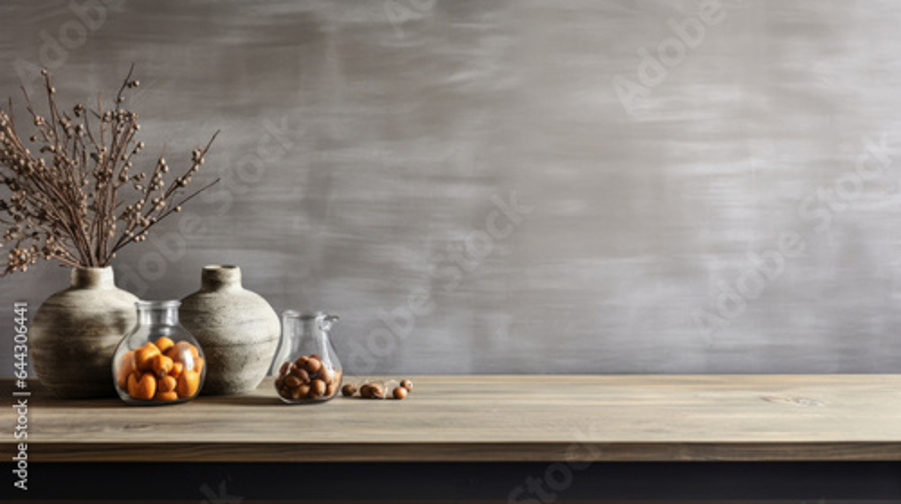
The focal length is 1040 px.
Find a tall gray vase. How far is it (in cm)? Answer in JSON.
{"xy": [231, 330], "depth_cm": 167.2}
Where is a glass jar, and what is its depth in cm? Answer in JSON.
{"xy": [159, 359], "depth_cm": 159.1}
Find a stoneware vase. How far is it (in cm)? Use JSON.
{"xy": [81, 335], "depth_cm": 162.5}
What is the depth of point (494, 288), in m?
1.898
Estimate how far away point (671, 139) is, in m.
1.882
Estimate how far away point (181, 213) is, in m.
1.882
